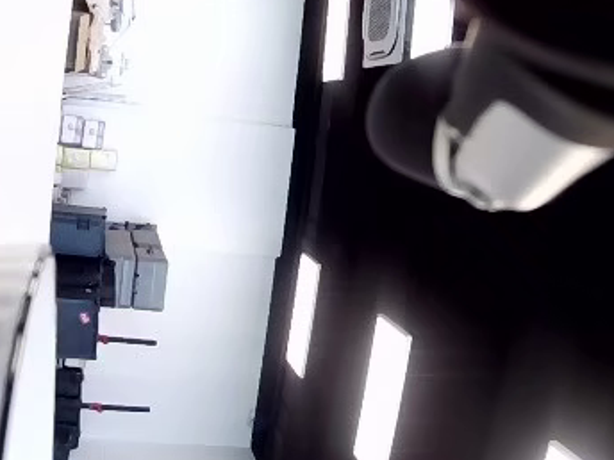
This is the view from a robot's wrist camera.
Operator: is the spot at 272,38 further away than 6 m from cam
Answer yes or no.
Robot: no
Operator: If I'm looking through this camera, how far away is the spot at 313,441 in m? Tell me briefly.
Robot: Approximately 3.32 m.
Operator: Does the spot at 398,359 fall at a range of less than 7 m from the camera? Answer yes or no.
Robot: yes
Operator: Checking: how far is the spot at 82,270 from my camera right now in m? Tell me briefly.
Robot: About 3.35 m.
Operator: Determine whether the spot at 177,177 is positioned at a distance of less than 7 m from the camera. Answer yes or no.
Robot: yes
